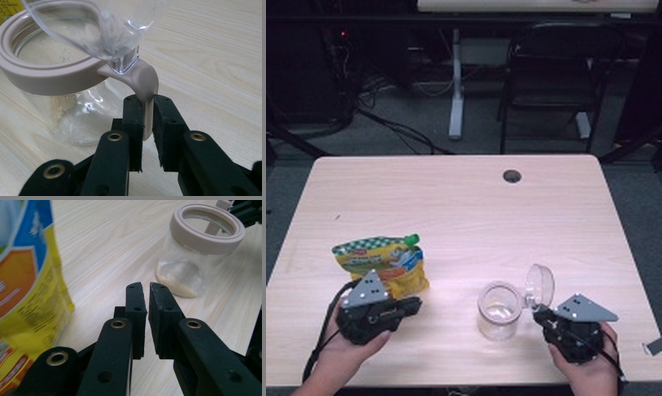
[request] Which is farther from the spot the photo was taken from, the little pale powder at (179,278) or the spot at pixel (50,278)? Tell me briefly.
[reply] The little pale powder at (179,278), by depth.
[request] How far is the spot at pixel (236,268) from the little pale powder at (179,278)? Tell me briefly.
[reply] It comes to 13.8 cm.
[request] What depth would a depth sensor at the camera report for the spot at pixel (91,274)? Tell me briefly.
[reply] 25.3 cm.
